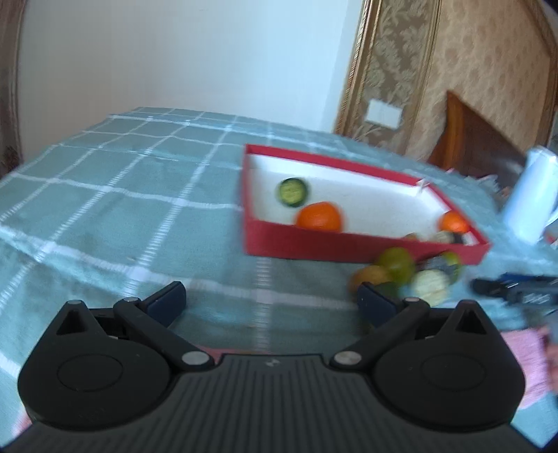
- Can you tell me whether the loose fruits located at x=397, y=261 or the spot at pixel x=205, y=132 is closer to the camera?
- That would be the loose fruits located at x=397, y=261.
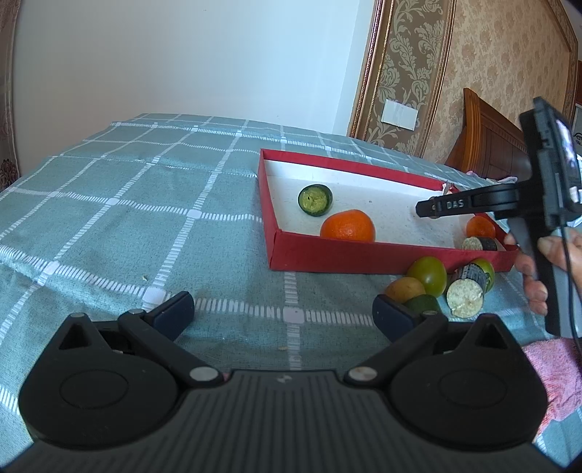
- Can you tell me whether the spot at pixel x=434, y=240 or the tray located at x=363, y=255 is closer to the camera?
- That would be the tray located at x=363, y=255.
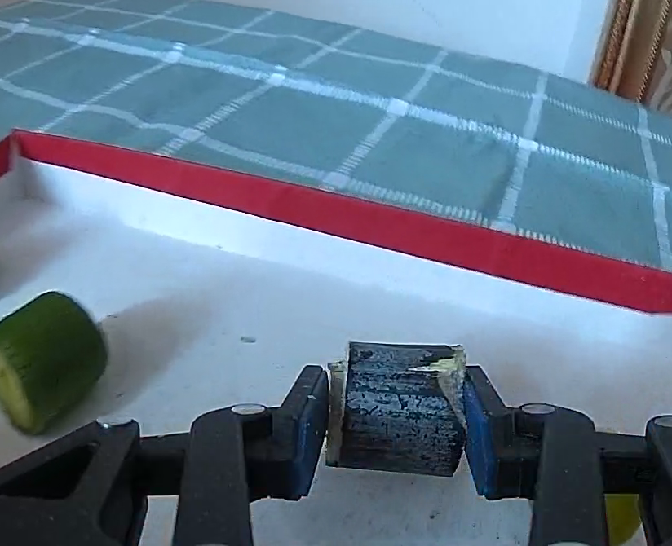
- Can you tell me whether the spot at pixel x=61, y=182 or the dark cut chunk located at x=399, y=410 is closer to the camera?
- That would be the dark cut chunk located at x=399, y=410.
